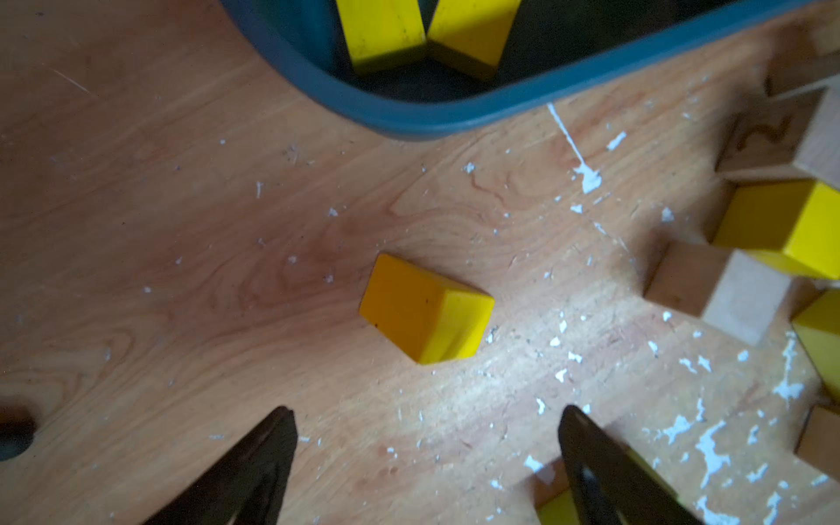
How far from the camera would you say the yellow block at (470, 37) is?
4.4 in from the camera.
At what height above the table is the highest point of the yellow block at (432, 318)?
It reaches 1.2 in.
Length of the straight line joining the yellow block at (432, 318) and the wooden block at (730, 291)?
It's about 4.7 in.
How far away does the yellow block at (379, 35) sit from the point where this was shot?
Roughly 4.3 in.
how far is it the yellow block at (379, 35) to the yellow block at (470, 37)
Somewhere around 1.3 in.
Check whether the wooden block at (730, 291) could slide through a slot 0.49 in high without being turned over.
no
